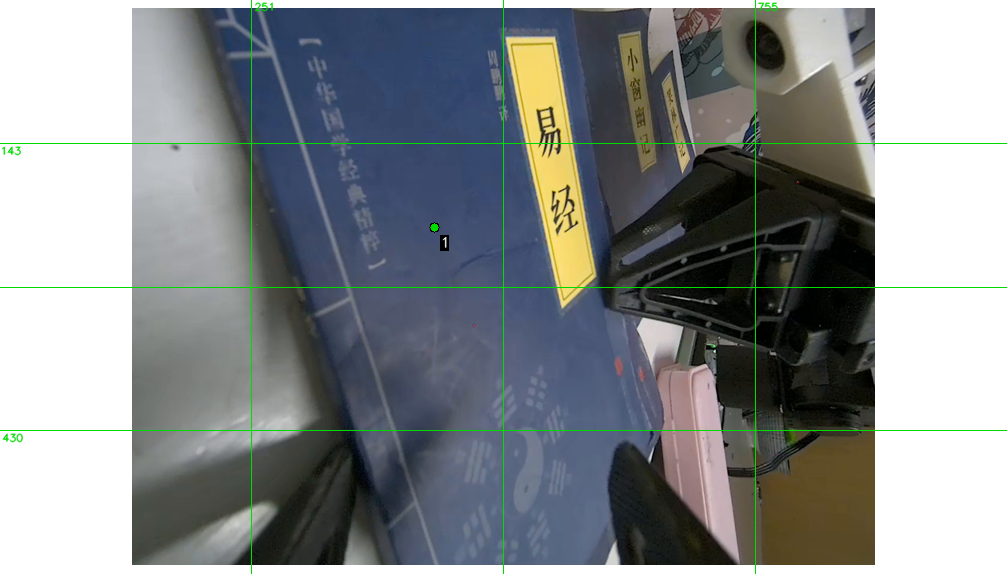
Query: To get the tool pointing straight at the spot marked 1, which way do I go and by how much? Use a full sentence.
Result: Before approaching the spot marked 1, the arm must first move 0.4 inches left and 1.5 inches up.
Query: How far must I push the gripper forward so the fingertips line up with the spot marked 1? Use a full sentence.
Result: The axial distance from the jaws to the spot marked 1 is 1.5 inches.
